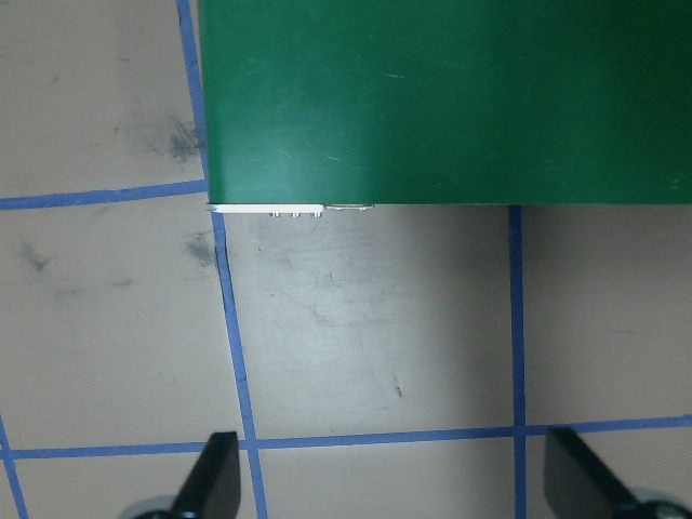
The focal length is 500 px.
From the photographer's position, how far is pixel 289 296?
42.6 centimetres

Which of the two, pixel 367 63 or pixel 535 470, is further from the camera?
pixel 535 470

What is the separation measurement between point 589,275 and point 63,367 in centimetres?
46.6

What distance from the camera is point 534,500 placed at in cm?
45.3

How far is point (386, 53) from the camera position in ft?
1.02

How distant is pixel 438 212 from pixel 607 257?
0.14 metres

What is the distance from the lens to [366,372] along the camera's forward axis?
437mm

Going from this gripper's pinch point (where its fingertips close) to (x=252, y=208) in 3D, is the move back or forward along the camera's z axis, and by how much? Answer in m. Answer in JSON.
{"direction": "forward", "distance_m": 0.174}

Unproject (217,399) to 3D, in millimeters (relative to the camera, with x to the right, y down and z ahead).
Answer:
(-120, 127, 451)

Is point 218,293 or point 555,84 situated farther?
point 218,293

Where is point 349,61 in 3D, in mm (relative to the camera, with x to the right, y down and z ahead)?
(-1, -124, 314)

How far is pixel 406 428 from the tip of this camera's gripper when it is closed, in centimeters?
30.3

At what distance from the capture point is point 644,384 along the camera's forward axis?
425mm

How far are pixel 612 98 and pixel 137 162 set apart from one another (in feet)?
1.15

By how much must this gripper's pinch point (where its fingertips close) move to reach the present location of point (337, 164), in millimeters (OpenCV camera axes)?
(-20, -120, 166)

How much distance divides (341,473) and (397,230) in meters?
0.23

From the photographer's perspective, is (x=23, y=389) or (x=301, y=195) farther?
(x=23, y=389)

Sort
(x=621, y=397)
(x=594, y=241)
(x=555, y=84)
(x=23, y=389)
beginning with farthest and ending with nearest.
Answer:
(x=23, y=389) → (x=621, y=397) → (x=594, y=241) → (x=555, y=84)

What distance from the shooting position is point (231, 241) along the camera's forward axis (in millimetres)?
419

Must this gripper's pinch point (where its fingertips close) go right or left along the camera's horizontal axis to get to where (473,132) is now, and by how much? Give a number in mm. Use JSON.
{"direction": "right", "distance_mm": 66}

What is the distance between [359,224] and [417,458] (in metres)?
0.22

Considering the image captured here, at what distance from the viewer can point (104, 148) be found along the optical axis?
1.338 ft

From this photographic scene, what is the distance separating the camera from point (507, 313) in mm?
418

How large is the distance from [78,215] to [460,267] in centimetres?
32.3

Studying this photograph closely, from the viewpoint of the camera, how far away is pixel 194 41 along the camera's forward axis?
38.5 centimetres

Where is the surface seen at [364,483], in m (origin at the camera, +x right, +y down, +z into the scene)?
(0.013, 0.208, 0.460)

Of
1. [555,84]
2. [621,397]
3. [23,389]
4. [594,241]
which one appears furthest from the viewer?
[23,389]
